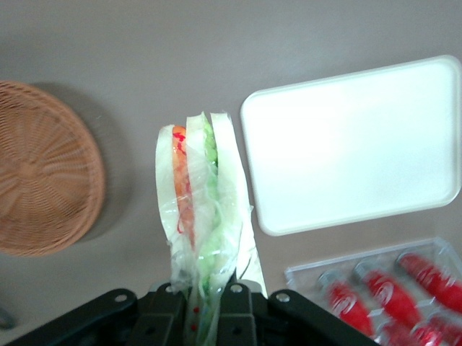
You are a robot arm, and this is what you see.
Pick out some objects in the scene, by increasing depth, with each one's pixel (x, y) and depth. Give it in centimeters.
- red bottle: [437, 282], 47.6 cm
- red bottle: [343, 302], 48.4 cm
- red bottle: [395, 300], 48.6 cm
- brown wicker basket: [52, 173], 49.6 cm
- white rectangular tray: [378, 143], 50.6 cm
- clear plastic container: [303, 279], 56.6 cm

